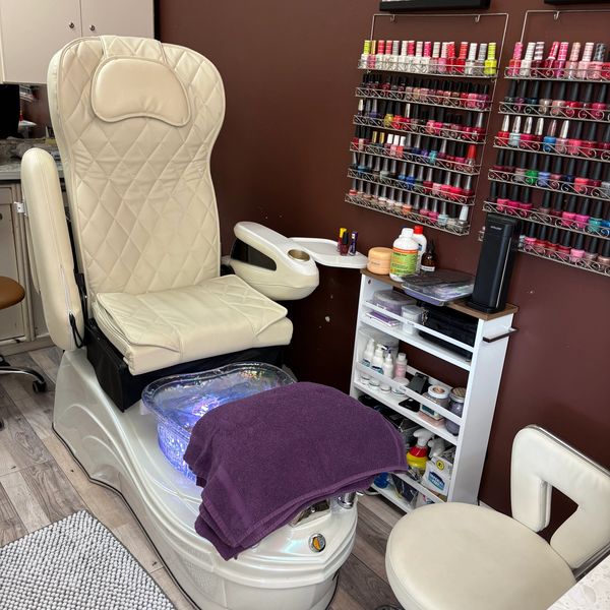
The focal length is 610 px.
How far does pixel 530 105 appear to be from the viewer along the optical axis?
1668 millimetres

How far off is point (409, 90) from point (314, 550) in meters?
1.40

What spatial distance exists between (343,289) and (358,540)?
0.97 metres

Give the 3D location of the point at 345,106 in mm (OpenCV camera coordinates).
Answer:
(151, -749, 2297)

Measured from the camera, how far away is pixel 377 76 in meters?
2.09

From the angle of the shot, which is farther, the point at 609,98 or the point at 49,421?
the point at 49,421

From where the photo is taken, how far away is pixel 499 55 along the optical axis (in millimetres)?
1776

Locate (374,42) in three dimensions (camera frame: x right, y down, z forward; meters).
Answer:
(0.23, -0.88, 2.04)

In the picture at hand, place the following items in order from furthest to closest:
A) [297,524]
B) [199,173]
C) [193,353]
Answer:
[199,173], [193,353], [297,524]

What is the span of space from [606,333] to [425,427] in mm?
622

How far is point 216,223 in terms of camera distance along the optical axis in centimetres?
239

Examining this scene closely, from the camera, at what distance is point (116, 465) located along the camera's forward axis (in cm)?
199

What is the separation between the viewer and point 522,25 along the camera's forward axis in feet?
5.61

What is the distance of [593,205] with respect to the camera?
5.28 feet

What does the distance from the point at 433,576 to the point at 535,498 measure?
36cm

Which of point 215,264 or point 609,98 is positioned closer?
point 609,98

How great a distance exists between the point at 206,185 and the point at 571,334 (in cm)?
140

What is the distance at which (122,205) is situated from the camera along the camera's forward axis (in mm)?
2160

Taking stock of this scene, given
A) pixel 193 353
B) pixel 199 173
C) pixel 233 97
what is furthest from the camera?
pixel 233 97

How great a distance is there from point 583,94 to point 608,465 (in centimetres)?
103

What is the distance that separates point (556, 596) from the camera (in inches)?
50.3

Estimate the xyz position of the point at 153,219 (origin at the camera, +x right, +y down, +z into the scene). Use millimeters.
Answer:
(-559, -316, 2242)

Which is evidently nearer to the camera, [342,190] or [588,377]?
[588,377]
